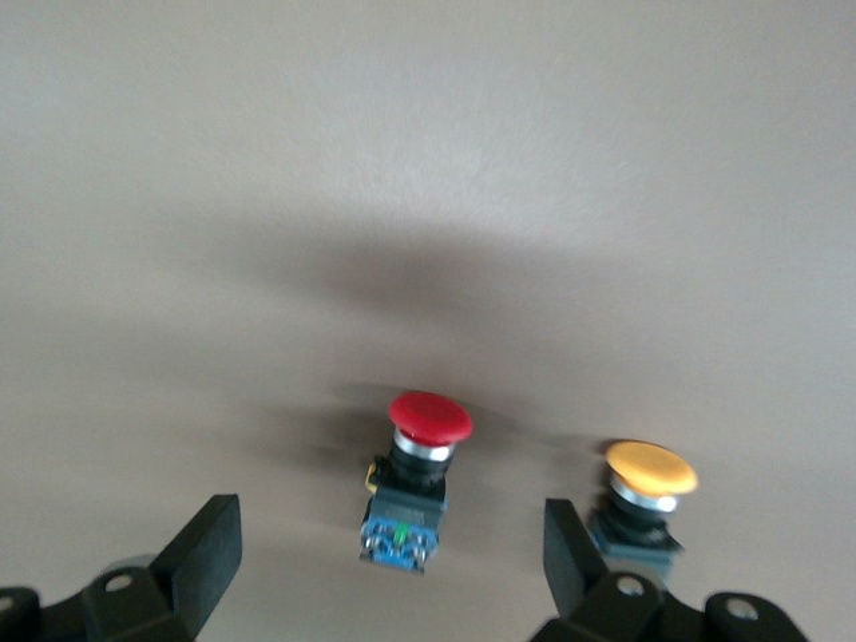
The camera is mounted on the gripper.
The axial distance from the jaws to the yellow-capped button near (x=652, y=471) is 7.1cm.
